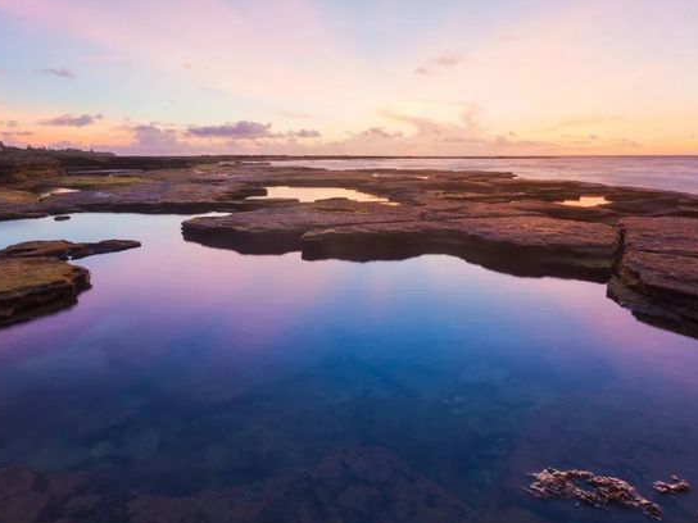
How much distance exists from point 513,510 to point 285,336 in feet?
21.1

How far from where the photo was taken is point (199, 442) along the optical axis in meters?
6.87

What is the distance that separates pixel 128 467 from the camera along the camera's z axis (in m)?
6.36

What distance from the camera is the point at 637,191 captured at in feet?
114

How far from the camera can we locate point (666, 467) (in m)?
6.18

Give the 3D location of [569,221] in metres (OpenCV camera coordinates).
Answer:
(8.99, -1.65, 20.46)

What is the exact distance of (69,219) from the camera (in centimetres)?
2693

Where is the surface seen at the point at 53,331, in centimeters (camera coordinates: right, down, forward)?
(-642, 152, 1104)

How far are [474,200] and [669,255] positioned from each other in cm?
1502

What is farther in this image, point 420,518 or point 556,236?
point 556,236

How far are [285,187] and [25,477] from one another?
41981 mm

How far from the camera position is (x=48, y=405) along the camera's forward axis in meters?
7.89

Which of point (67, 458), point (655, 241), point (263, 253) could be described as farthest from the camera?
point (263, 253)

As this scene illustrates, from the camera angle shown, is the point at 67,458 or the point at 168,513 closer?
the point at 168,513

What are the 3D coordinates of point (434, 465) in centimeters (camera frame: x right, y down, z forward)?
(107, 256, 631)

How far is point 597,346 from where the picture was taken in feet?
33.3

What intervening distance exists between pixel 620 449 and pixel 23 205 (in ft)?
103

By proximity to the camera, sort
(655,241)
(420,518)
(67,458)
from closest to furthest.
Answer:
(420,518) → (67,458) → (655,241)

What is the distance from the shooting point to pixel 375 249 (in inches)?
744

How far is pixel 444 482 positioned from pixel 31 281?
11.4 metres

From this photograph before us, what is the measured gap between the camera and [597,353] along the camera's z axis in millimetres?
9840

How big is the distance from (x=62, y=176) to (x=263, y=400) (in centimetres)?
5741

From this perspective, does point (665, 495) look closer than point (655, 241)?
Yes
